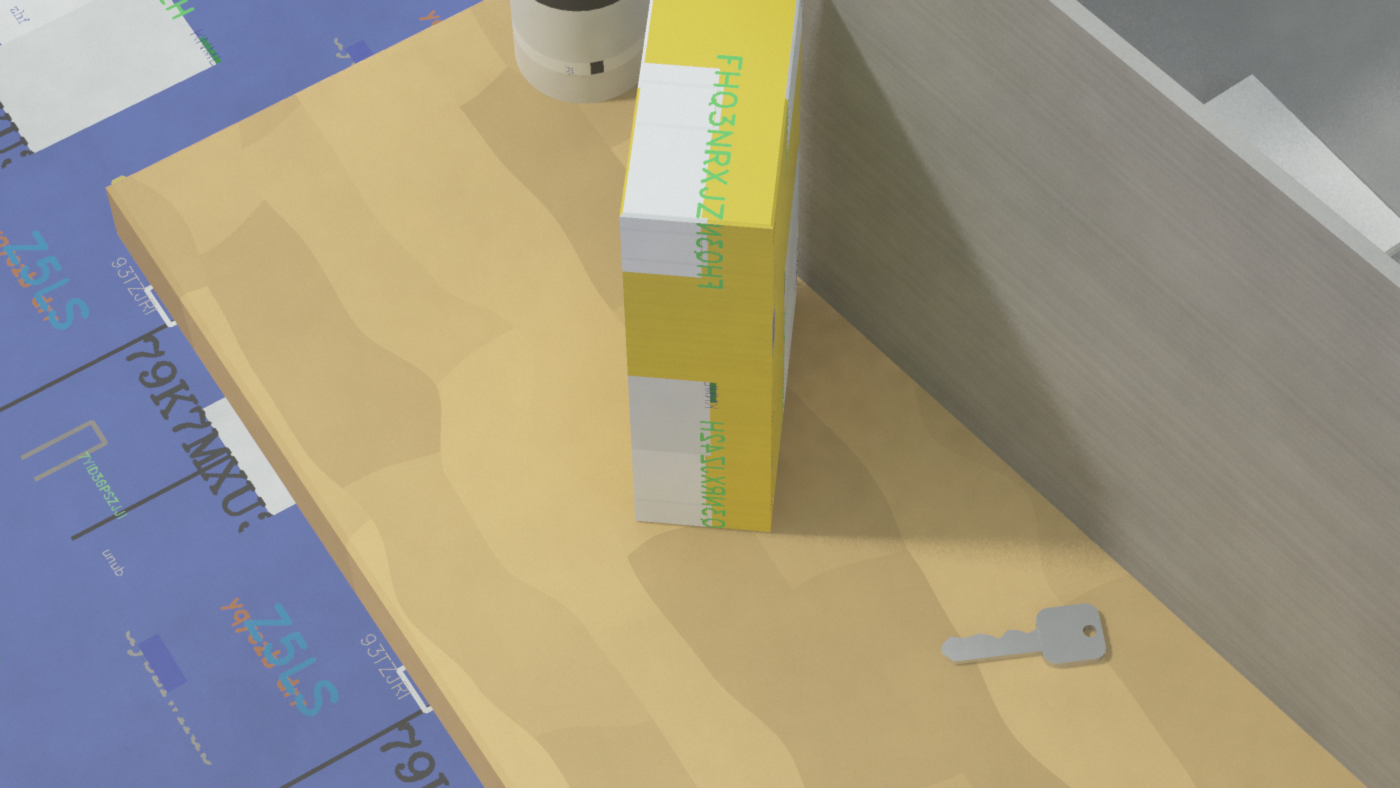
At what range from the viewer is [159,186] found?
3.825ft

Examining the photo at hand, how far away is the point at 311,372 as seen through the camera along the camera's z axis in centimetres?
112.8

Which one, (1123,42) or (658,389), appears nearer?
(1123,42)

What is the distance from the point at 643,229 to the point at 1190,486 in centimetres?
17.4

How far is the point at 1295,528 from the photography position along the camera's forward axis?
990mm

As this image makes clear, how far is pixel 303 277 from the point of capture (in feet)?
3.763

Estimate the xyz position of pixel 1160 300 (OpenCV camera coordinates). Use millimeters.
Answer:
(121, -25, 972)

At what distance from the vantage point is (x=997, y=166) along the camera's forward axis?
0.998 meters

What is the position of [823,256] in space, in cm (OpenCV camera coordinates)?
(3.7, -4.2, 112.1)

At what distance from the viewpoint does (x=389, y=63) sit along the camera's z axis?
3.907ft

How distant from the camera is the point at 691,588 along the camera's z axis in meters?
1.087

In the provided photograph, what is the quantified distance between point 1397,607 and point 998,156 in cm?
15.9

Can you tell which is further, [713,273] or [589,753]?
[589,753]

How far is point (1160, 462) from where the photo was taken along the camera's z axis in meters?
1.029

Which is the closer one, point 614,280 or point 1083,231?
point 1083,231

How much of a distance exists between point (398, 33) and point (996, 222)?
3.474 feet

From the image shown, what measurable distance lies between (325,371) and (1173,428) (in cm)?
27.1

